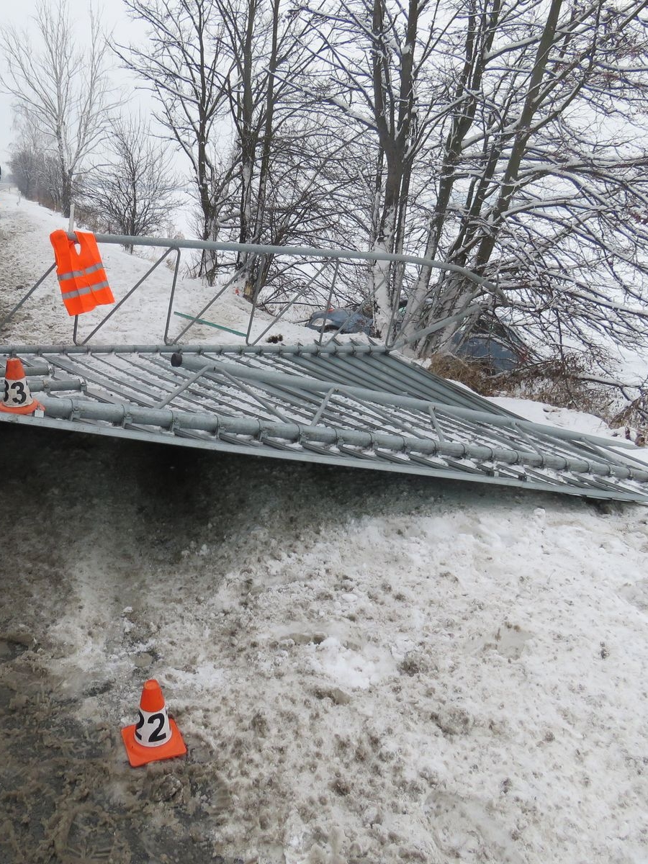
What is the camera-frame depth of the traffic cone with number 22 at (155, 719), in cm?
246.7
